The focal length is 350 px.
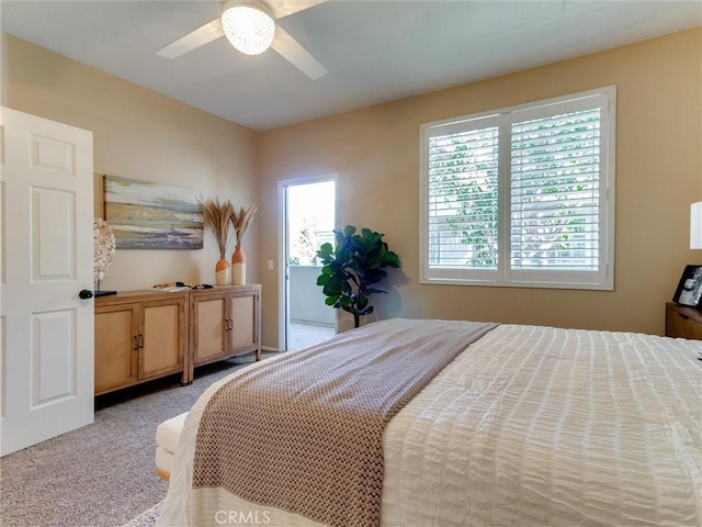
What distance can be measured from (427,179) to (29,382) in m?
3.41

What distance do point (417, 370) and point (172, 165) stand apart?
3.31m

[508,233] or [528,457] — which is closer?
[528,457]

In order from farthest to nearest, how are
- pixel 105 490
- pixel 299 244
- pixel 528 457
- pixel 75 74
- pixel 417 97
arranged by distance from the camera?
pixel 299 244 → pixel 417 97 → pixel 75 74 → pixel 105 490 → pixel 528 457

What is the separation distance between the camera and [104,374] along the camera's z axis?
2.65 meters

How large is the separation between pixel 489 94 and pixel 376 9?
142cm

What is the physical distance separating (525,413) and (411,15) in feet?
7.90

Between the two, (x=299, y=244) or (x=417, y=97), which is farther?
(x=299, y=244)

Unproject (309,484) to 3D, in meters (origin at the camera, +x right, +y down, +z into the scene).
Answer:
(-0.11, 0.59, 0.94)

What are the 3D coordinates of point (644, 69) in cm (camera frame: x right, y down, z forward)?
(216, -143, 258)

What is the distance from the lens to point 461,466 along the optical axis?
2.70 ft

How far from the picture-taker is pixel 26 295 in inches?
85.5

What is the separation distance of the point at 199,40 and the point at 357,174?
6.52 feet

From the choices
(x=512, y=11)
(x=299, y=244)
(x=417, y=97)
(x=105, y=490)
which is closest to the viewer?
(x=105, y=490)

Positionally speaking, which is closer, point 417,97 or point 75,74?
point 75,74

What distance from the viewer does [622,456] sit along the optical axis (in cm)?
77

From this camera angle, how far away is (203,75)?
3.04 meters

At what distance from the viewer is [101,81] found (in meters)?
2.97

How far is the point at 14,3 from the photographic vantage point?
2.18 meters

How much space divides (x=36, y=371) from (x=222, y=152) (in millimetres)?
2741

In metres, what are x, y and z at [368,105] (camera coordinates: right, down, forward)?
(0.18, -1.66, 3.71)

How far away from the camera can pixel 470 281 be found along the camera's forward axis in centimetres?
323

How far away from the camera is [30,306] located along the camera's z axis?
7.18 ft
